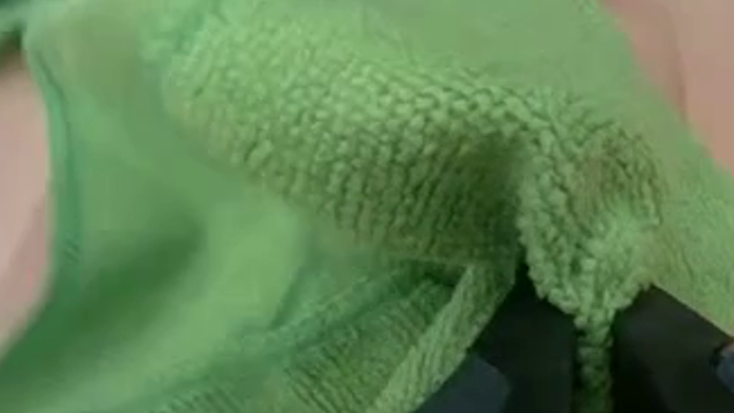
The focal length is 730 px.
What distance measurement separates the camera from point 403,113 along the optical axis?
0.096 meters

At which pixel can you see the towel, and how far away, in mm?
(226, 213), 171 mm

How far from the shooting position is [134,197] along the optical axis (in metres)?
0.175

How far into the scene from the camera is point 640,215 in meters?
0.093

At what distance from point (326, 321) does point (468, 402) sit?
0.084 m

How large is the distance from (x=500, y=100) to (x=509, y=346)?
0.108ft

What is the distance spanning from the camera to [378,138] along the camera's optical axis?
98 mm

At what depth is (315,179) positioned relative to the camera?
10.4 cm

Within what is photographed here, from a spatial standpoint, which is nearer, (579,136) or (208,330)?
(579,136)

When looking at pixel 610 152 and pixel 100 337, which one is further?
pixel 100 337

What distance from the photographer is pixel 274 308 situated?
6.17 inches

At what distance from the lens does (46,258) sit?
217 millimetres

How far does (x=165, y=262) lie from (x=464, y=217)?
0.097 m

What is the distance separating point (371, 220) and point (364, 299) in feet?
0.144

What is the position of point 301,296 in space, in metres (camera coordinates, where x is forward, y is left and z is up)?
(0.153, 0.012, -0.018)

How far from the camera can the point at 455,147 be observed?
0.308ft

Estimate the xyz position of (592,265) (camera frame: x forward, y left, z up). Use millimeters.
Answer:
(87, -28, -7)

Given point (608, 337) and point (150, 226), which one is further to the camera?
point (150, 226)
